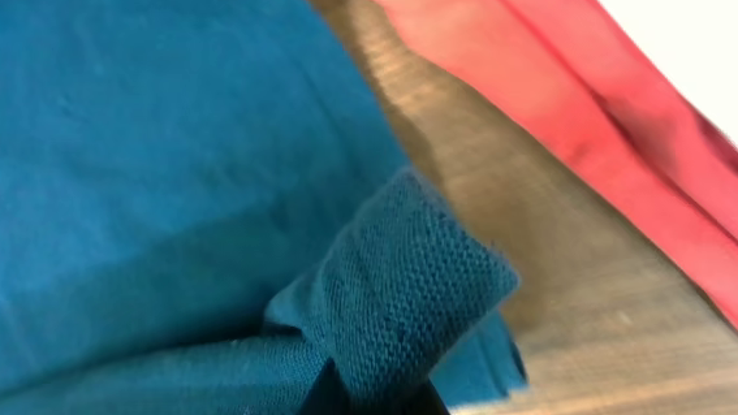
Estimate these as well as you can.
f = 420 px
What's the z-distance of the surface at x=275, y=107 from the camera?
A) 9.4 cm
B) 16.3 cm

B) 16.3 cm

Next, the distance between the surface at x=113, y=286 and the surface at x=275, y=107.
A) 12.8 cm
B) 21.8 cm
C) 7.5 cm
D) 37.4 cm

A) 12.8 cm

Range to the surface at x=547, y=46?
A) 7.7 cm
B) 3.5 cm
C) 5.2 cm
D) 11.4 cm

D) 11.4 cm

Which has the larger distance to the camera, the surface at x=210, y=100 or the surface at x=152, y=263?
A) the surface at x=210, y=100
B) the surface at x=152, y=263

B) the surface at x=152, y=263

